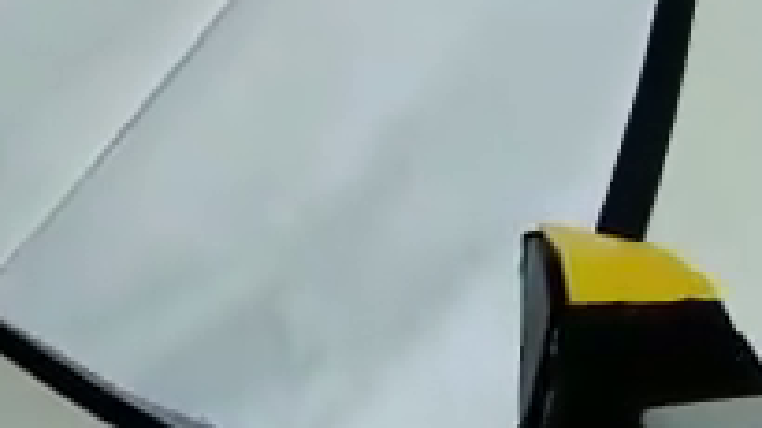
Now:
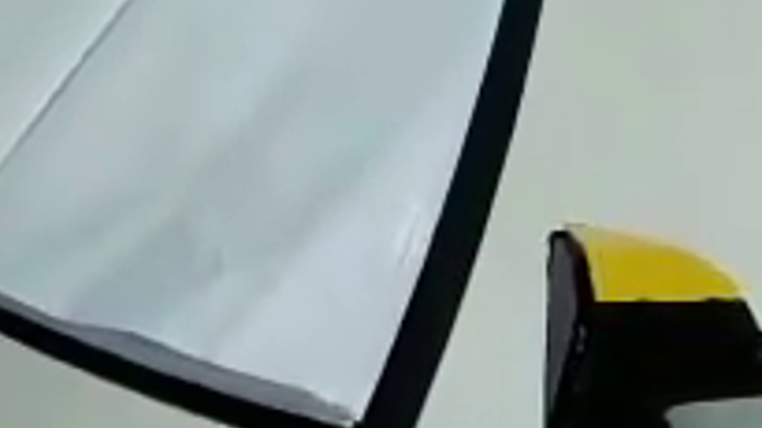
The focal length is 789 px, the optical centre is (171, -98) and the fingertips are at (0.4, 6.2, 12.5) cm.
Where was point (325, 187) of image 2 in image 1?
[439, 272]
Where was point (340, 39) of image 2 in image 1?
[462, 83]
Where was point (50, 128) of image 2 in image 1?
[126, 157]
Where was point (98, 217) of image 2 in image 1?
[177, 276]
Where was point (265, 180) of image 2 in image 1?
[370, 255]
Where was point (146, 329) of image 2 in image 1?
[225, 421]
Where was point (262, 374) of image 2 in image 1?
out of view
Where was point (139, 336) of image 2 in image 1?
out of view
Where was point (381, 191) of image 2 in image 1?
[500, 286]
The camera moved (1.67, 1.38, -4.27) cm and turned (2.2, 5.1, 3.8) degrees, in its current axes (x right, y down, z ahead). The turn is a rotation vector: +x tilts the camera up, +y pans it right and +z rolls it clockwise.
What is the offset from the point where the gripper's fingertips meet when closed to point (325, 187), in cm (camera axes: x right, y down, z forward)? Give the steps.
In image 1: (439, 272)
Lens distortion: too large to triangulate
Depth ≈ 24.9 cm
Right of the camera ≈ 5.2 cm
Down from the camera ≈ 9.6 cm
Offset = (right, down, depth) - fingertips = (5.2, 9.6, 24.9) - (0.4, 6.2, 12.5) = (4.8, 3.4, 12.4) cm
Between the fingers? no
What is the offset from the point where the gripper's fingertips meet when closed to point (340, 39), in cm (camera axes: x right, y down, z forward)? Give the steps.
In image 1: (462, 83)
Lens distortion: too large to triangulate
Depth ≈ 31.7 cm
Right of the camera ≈ 6.9 cm
Down from the camera ≈ 5.7 cm
Offset = (right, down, depth) - fingertips = (6.9, 5.7, 31.7) - (0.4, 6.2, 12.5) = (6.5, -0.5, 19.2) cm
Between the fingers? no
